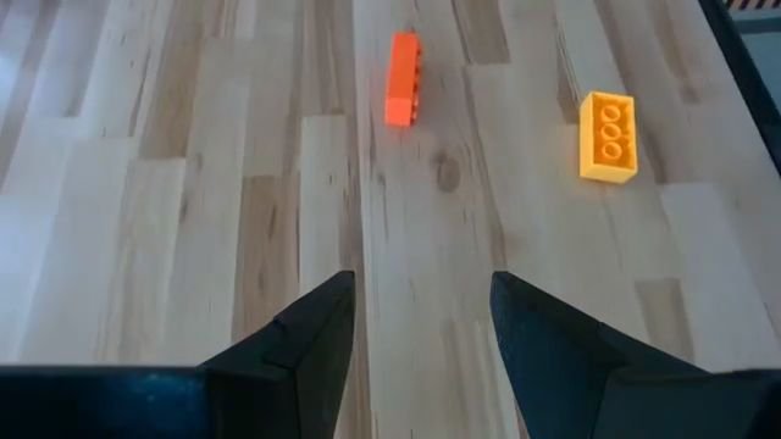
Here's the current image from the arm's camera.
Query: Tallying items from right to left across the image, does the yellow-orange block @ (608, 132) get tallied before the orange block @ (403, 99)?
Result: yes
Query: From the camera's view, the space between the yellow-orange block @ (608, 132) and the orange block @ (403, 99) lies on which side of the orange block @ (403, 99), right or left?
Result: right
